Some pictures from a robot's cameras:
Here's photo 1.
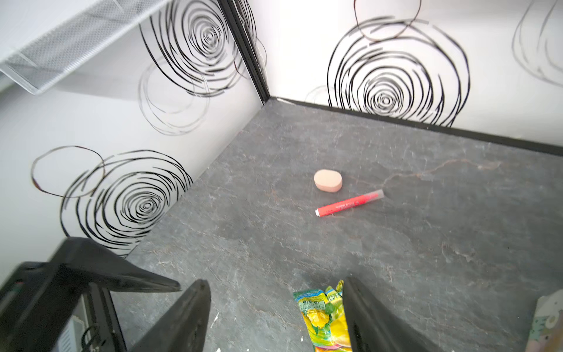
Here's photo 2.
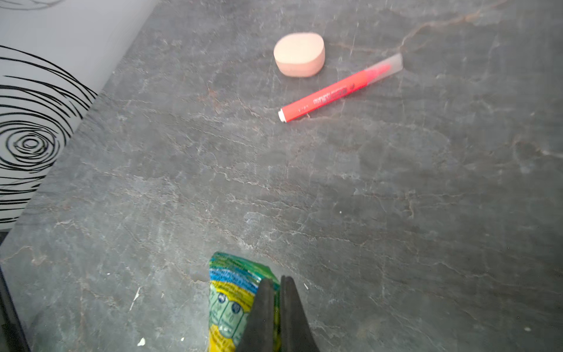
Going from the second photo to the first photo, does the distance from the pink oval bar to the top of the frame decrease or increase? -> increase
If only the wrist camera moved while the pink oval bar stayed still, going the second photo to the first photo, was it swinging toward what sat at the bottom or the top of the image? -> the top
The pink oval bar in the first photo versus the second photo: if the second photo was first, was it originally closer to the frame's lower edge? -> no
